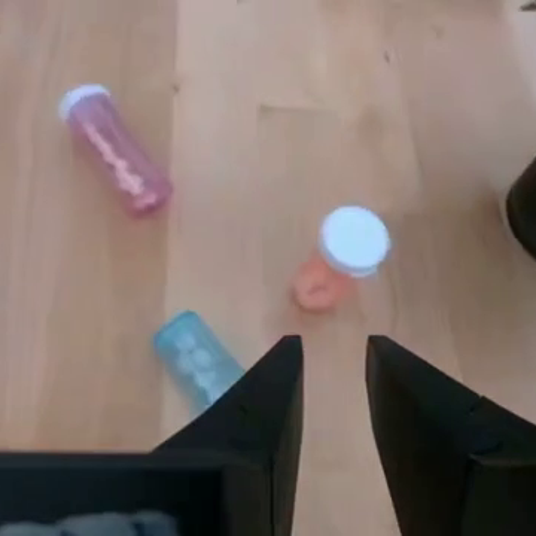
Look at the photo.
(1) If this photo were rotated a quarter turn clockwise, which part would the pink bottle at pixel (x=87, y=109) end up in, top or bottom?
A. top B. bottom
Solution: A.
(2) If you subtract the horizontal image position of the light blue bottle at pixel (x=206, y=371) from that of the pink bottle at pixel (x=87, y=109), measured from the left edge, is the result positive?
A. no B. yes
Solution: A.
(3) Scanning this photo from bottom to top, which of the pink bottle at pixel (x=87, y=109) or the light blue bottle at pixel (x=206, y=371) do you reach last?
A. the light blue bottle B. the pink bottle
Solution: B.
